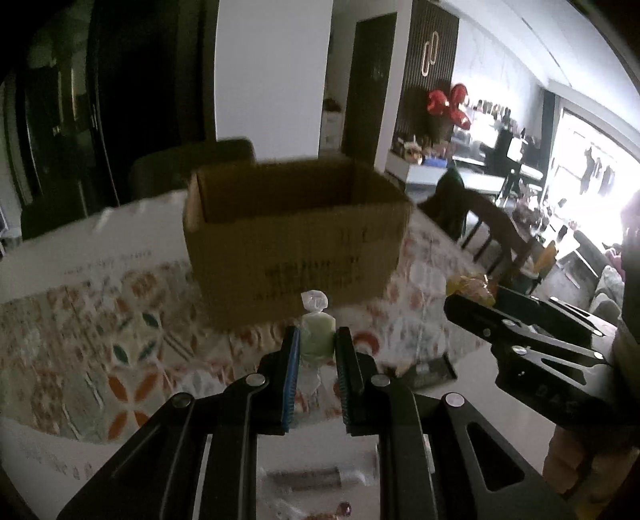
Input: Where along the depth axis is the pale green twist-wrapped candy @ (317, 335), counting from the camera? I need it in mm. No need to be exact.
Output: 119
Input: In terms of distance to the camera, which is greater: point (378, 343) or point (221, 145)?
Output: point (221, 145)
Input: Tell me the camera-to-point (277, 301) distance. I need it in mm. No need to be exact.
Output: 267
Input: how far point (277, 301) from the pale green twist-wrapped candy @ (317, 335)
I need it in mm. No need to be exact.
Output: 155
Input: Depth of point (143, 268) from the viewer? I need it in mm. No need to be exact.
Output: 342
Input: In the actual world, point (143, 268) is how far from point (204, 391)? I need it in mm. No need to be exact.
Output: 250
